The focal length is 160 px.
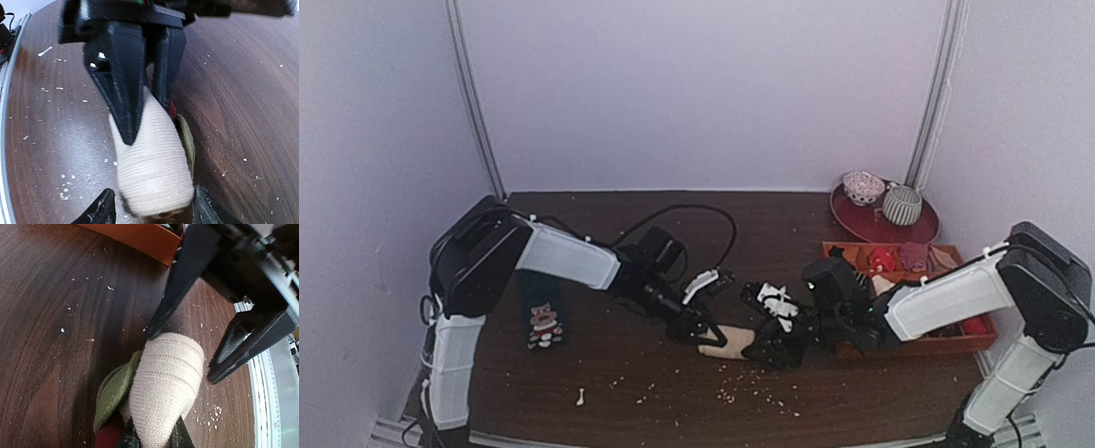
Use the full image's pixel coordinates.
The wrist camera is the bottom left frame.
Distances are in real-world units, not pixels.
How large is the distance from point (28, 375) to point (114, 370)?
65mm

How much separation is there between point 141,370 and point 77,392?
0.170 feet

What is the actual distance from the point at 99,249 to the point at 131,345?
130 mm

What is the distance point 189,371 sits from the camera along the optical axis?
8.5 cm

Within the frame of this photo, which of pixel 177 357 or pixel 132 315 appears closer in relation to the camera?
pixel 177 357

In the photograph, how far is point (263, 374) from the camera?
263 millimetres

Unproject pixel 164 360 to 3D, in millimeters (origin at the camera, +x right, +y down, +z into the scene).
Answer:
(6, 11, 86)

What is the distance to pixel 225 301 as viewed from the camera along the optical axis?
0.286m

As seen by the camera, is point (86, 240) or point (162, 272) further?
point (162, 272)

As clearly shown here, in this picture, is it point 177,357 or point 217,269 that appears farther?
point 217,269

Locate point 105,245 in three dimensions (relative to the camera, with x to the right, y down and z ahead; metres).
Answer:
(-0.063, -0.123, 0.173)

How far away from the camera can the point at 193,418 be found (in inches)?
5.49

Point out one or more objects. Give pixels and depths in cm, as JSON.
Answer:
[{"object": "tight cream roll", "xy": [165, 382], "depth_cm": 7.8}]

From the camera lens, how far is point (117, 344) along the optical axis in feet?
0.426

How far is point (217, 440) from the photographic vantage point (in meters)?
0.143

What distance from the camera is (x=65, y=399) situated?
0.301 feet

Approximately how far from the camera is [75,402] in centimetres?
9.5

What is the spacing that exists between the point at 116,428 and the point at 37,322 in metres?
0.097
